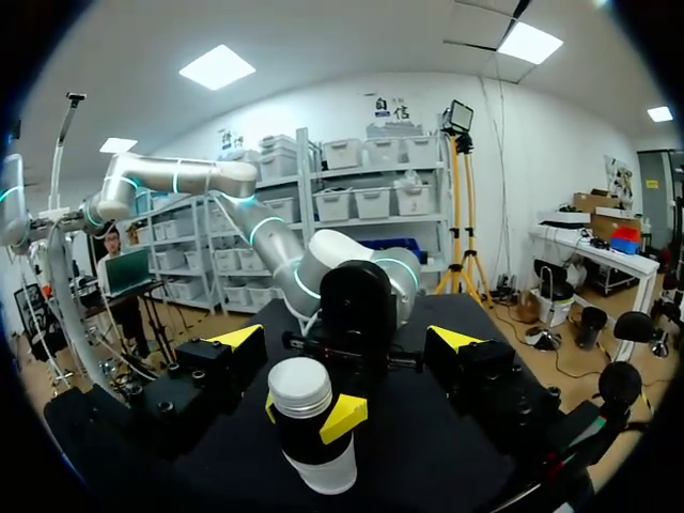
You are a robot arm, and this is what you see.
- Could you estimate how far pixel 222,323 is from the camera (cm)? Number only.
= 197.7
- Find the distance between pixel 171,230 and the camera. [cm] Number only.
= 220.6
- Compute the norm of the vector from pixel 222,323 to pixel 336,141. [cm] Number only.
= 202.1
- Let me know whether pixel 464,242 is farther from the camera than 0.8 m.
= Yes.
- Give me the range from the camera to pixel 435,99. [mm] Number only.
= 1849
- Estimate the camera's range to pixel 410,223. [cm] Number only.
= 214.2
